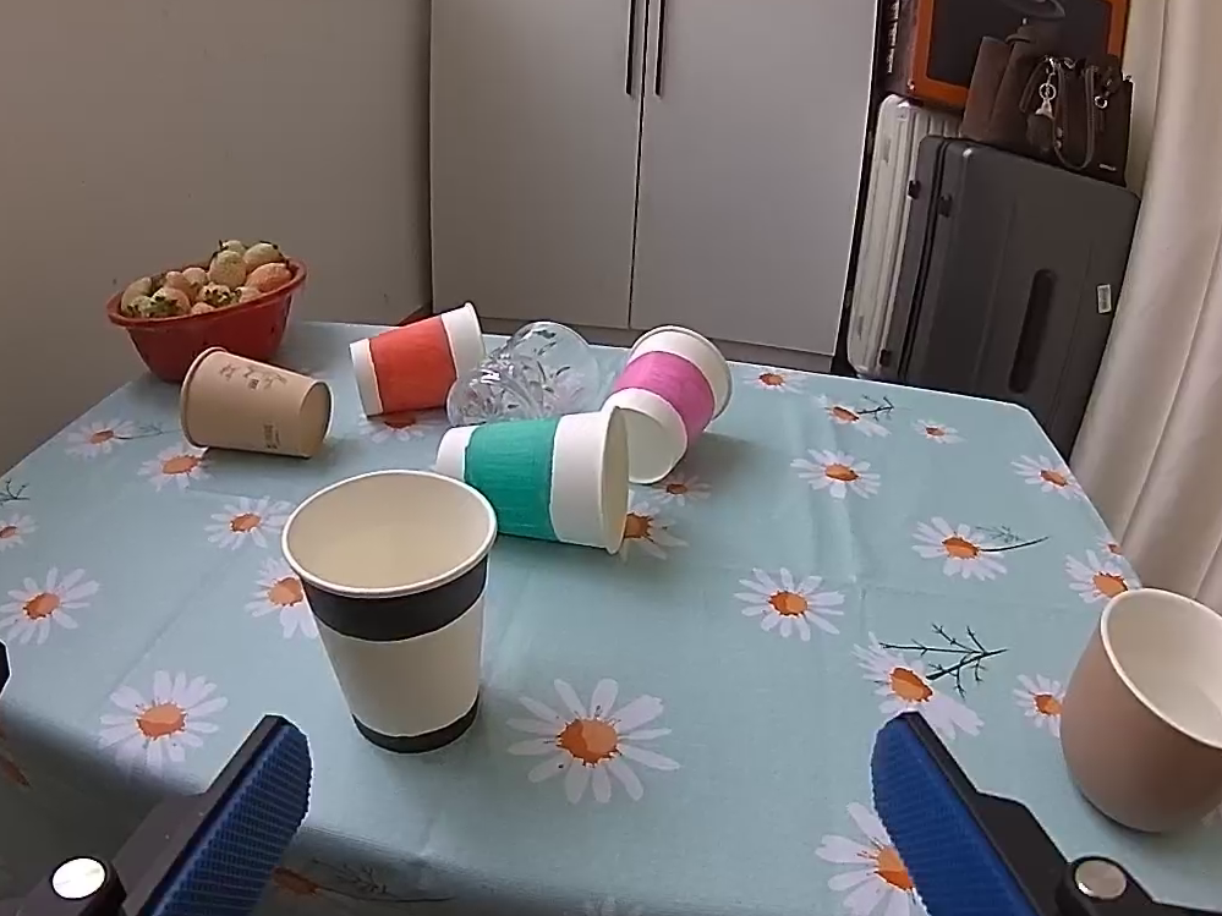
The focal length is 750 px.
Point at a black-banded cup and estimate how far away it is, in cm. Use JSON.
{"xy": [387, 553], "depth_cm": 27.5}
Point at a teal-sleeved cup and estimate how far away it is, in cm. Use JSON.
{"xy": [549, 476], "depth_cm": 36.5}
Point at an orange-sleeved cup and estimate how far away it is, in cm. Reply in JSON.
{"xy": [407, 371], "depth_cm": 50.0}
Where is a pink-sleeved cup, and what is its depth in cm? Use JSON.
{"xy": [672, 387], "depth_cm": 44.8}
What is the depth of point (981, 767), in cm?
27.7
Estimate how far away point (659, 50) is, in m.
1.404
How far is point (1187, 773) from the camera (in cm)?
20.2
